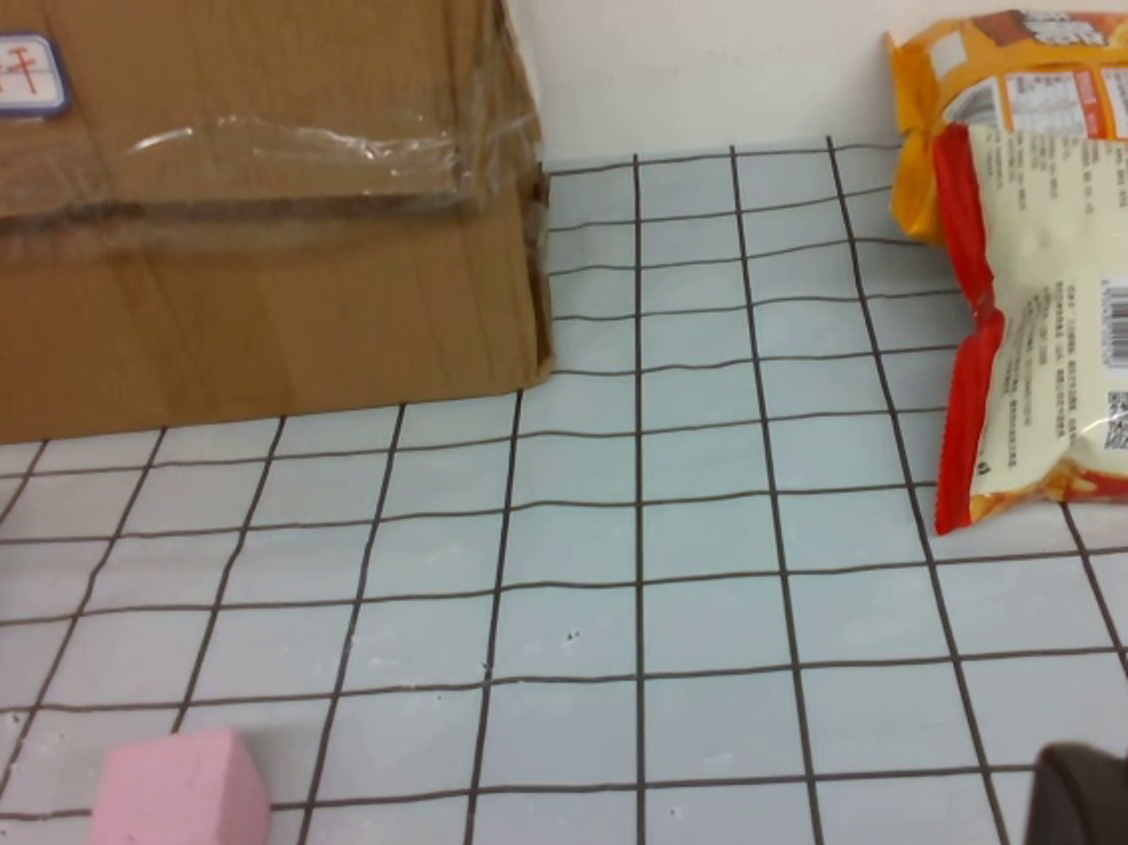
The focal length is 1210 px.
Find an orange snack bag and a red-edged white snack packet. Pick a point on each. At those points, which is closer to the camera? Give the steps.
Orange snack bag: pixel (1070, 75), depth ≈ 49.1 cm
Red-edged white snack packet: pixel (1114, 265), depth ≈ 40.0 cm
Comparison: 40.0 < 49.1
Closer to the camera: red-edged white snack packet
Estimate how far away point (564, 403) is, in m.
0.49
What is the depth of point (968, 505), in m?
0.41
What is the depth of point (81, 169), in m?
0.40
